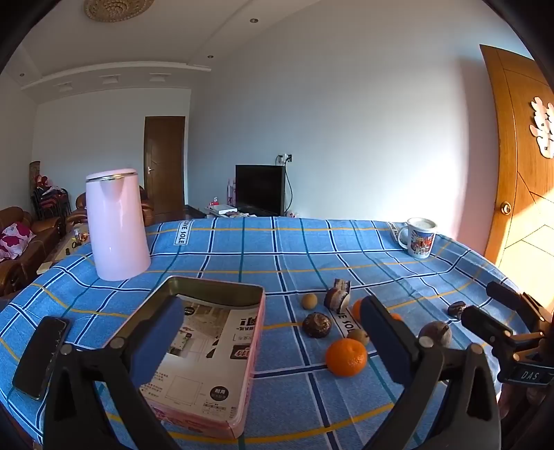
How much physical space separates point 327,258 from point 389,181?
101.9 cm

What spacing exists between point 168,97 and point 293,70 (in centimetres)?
321.4

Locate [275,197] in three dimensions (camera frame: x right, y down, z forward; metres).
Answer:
(0.042, -0.343, 1.821)

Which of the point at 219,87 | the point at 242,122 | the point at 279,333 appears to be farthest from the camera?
the point at 219,87

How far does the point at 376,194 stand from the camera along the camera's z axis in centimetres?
126.9

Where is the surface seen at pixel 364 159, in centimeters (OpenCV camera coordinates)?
(63.7, -52.9, 128.3)

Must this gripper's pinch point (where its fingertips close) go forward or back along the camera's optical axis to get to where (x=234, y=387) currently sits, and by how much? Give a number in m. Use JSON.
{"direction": "forward", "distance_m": 0.042}

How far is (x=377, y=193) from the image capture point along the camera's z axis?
1264 mm

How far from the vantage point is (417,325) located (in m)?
0.25

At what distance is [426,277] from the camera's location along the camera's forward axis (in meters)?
0.38

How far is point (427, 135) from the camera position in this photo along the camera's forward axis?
0.89m

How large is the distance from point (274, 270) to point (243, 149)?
226.9 cm

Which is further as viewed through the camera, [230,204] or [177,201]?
[177,201]

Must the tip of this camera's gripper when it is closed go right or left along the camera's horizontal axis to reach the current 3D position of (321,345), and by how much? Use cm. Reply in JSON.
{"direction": "right", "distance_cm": 6.3}

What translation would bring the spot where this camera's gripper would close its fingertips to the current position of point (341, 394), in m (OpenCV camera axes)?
(0.071, 0.125, 0.032)

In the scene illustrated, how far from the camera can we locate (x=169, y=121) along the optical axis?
3.55m

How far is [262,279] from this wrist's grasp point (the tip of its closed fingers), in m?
0.26

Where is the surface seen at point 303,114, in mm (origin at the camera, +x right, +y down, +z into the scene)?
(279, -1049, 1588)

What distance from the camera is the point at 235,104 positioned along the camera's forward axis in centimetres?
235.1

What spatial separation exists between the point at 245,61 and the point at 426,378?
10.035ft

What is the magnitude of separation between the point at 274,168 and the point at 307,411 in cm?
178.5

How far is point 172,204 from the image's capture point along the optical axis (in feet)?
13.66

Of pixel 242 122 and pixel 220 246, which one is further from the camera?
pixel 242 122

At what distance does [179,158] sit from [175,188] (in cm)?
64.9

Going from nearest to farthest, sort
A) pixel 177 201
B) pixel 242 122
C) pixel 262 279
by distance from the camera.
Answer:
1. pixel 262 279
2. pixel 242 122
3. pixel 177 201

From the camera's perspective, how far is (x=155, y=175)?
3739 mm

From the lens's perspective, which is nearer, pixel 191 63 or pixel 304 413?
pixel 304 413
